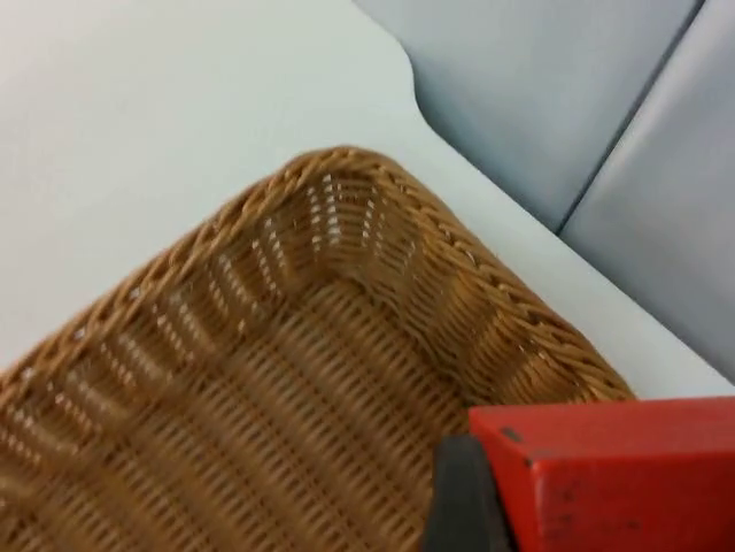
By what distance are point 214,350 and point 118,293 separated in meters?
0.05

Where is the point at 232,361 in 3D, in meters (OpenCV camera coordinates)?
(-0.061, 0.030, 0.321)

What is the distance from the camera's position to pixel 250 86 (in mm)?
395

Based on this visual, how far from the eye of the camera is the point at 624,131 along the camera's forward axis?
0.32m

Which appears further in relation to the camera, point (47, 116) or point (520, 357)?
point (47, 116)

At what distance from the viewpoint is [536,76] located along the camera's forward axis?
13.36 inches

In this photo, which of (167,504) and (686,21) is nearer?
(686,21)

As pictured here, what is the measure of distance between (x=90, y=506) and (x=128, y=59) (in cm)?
24.6

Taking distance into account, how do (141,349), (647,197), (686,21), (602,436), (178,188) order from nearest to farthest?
(602,436)
(686,21)
(141,349)
(647,197)
(178,188)

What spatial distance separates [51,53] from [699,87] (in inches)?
13.29

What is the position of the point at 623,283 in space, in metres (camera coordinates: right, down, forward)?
(0.144, -0.007, 0.396)

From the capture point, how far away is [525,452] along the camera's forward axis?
86mm

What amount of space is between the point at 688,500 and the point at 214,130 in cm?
34.5

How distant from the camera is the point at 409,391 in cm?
32.1

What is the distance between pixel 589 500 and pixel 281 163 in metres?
0.32

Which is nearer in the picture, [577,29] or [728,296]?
[577,29]

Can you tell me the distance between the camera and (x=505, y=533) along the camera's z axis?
8.4 cm

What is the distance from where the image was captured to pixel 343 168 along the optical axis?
0.30m

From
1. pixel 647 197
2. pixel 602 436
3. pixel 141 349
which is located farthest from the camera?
pixel 647 197

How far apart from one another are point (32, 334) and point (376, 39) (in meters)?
0.25

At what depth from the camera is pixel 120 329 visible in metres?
0.28

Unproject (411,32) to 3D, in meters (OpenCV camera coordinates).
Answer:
(0.025, -0.147, 0.394)

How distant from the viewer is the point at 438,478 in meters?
0.10
